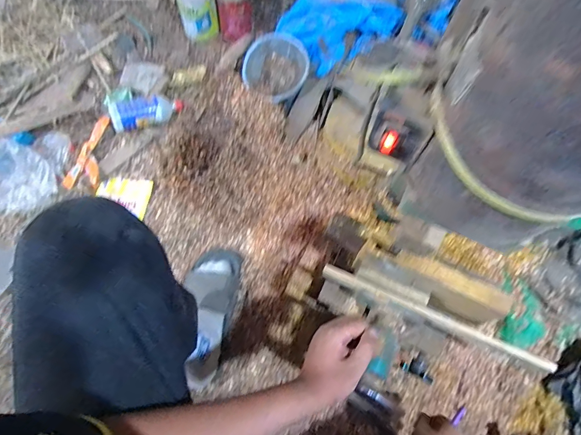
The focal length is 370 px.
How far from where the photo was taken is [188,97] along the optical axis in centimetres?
100.5

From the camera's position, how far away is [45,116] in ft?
3.06

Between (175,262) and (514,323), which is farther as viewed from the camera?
(175,262)

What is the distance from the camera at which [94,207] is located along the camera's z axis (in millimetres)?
405

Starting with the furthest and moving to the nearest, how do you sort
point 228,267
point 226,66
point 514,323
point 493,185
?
point 226,66 > point 228,267 > point 514,323 > point 493,185

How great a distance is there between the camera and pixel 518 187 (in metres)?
0.21

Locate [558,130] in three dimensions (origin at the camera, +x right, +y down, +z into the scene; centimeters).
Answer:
(11.4, -3.7, 16.4)

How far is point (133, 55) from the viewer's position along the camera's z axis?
1063 mm

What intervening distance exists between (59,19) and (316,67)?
2.570 feet

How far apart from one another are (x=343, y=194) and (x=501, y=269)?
32.5 centimetres

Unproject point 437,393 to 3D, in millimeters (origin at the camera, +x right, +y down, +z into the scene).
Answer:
(283, 341, 729)

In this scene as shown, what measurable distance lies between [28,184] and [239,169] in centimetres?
52.7

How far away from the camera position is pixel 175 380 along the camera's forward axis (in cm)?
45.5

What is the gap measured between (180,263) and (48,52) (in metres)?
0.75

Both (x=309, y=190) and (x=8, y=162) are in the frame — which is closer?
(x=309, y=190)

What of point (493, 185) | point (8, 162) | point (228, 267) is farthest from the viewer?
point (8, 162)

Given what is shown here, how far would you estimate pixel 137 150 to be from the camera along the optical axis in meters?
0.94

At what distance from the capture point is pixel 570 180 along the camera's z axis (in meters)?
0.19

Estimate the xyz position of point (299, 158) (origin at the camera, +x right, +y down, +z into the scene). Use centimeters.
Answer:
(2.2, -14.4, 89.5)

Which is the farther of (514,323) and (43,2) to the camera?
(43,2)

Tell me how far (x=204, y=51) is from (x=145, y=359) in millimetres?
948

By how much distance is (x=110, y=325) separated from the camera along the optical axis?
38.0cm

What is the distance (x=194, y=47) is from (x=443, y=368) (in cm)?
105.3
